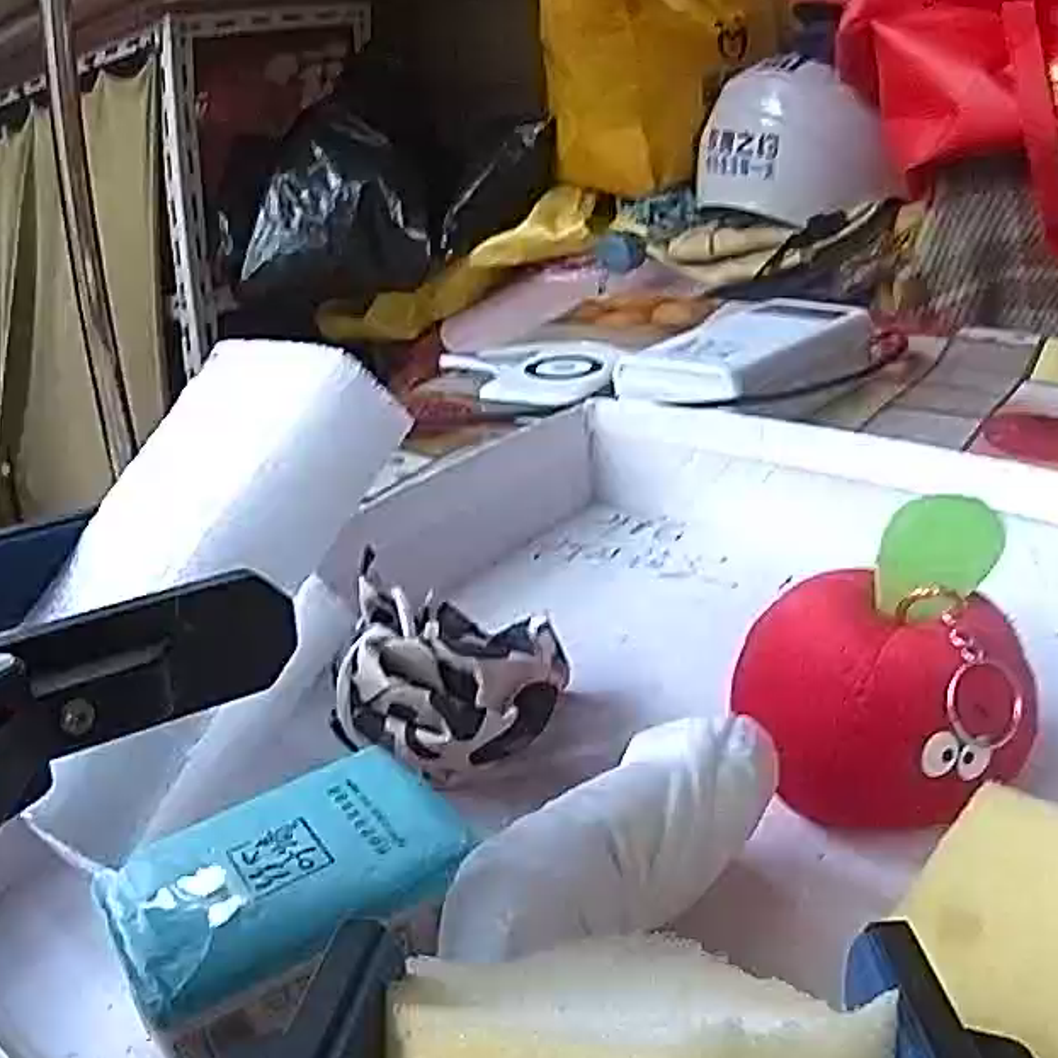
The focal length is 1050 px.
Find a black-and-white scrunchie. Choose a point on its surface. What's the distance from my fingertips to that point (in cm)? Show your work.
Where the fingertips would meet: at (632, 963), depth ≈ 12.9 cm
Black-and-white scrunchie: at (443, 679), depth ≈ 24.8 cm
Ahead = object depth − fingertip depth = 24.8 − 12.9 = 11.9 cm
Right of the fingertips ≈ -4.4 cm
Down from the fingertips ≈ -3.5 cm
Distance = √(ahead² + right² + down²) = √(11.9² + (-4.4)² + (-3.5)²) = 13.2 cm
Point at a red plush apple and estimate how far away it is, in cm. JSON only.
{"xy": [885, 696], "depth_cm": 21.3}
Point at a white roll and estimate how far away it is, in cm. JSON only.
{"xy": [621, 841], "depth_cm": 18.3}
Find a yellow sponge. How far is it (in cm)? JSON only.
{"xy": [1029, 900], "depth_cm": 17.1}
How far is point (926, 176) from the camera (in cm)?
70.2
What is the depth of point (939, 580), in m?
0.23
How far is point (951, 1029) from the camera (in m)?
0.10
